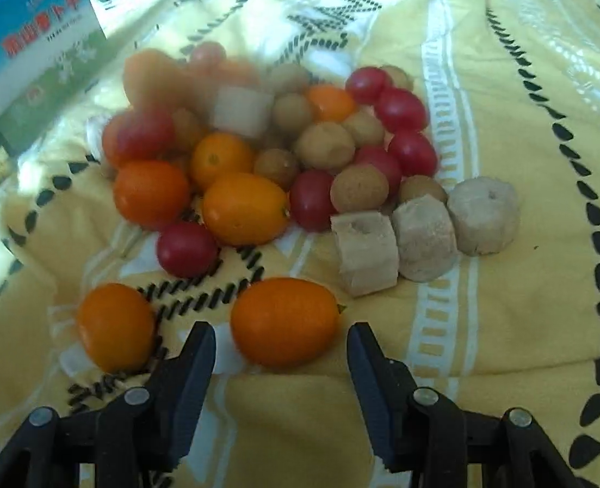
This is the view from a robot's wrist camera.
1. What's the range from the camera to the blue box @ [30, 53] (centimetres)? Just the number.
20.2
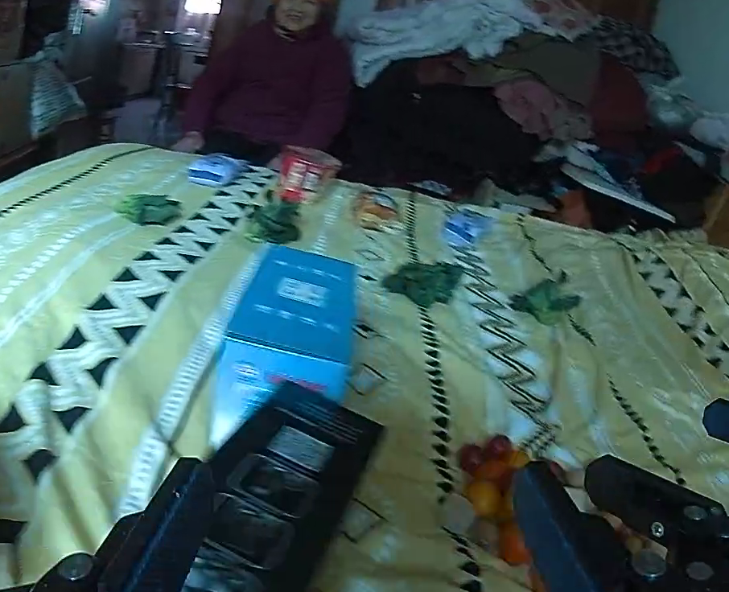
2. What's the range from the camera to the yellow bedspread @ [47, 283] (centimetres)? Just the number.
53.3
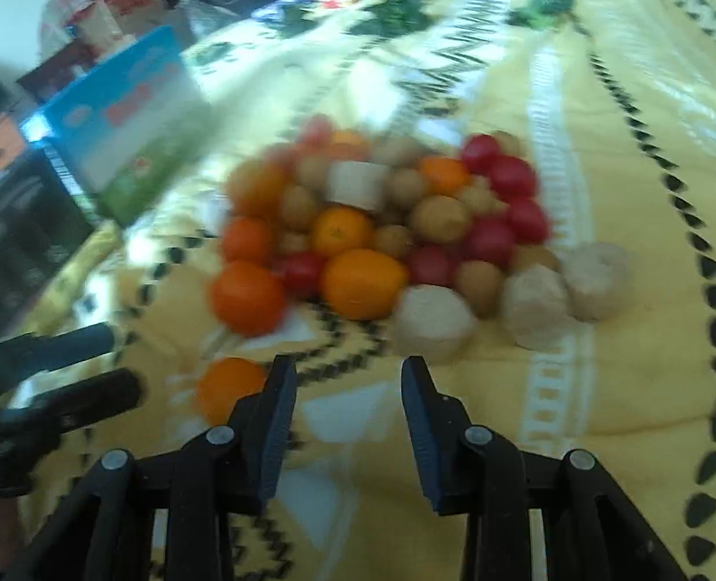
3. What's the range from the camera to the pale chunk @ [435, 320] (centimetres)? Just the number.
14.6
